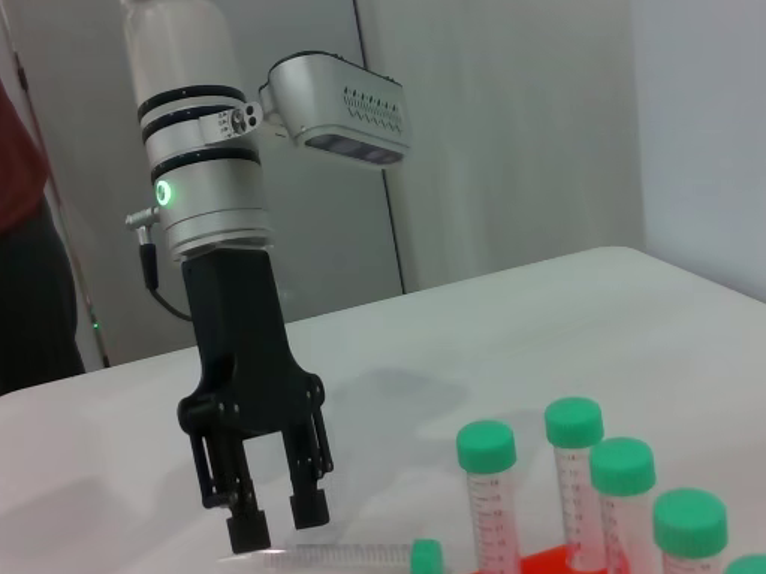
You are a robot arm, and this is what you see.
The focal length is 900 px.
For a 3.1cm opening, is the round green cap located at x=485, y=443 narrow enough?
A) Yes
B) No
A
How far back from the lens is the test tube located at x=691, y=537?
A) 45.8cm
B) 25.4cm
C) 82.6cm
B
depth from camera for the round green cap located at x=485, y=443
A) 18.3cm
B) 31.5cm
B
